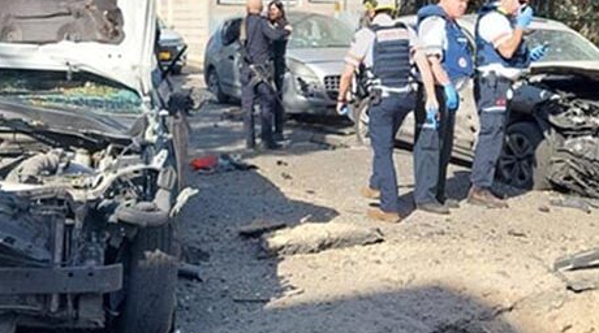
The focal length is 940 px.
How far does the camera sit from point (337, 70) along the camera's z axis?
12.7 meters

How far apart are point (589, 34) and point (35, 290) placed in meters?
13.8

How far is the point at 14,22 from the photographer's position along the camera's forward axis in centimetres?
588

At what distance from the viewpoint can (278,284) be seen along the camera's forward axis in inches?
234

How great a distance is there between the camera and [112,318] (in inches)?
184

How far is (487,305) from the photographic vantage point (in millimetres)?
5876

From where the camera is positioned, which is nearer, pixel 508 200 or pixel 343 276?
pixel 343 276

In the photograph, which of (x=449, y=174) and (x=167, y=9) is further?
(x=167, y=9)

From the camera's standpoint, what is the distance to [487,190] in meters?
8.40

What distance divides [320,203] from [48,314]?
4.41 meters

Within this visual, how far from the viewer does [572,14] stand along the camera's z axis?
16.3 meters

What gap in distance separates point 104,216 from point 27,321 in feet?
1.92

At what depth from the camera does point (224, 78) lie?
49.9ft

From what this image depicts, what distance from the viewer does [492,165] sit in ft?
27.3

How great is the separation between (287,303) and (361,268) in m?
0.86

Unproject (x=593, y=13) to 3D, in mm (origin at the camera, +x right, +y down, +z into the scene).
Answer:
(4836, -2528, 15935)

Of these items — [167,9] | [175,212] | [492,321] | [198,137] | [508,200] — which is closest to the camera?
[175,212]

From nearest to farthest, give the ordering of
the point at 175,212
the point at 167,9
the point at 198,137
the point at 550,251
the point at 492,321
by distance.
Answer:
the point at 175,212 → the point at 492,321 → the point at 550,251 → the point at 198,137 → the point at 167,9

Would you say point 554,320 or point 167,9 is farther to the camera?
point 167,9

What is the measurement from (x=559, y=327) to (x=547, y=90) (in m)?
3.25

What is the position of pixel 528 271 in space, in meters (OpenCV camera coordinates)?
(1.54, 0.71, 6.47)

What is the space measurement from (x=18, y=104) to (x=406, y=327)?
100 inches

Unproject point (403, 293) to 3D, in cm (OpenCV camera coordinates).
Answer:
(64, 79, 587)
